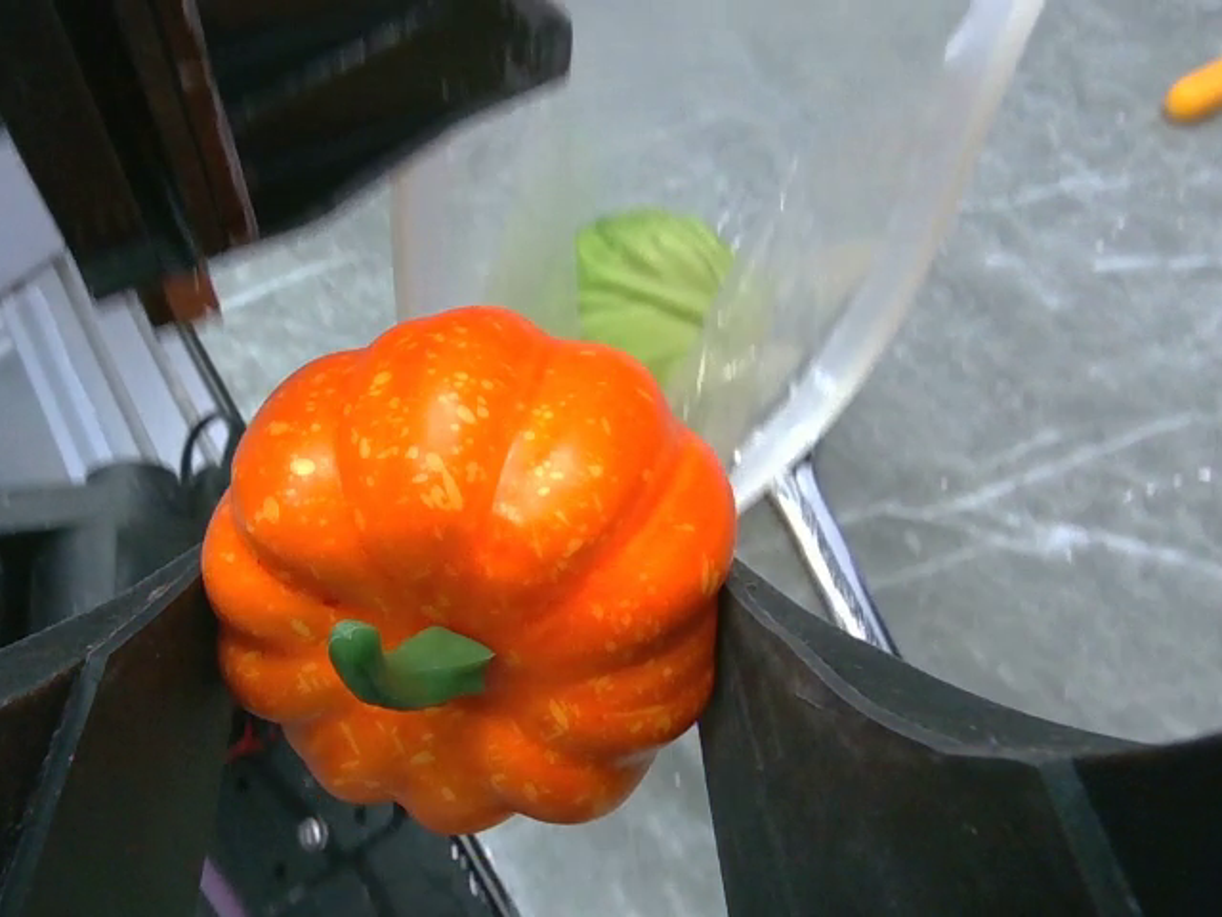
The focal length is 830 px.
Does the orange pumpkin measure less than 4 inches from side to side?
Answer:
yep
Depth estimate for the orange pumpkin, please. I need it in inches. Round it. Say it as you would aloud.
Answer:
four inches
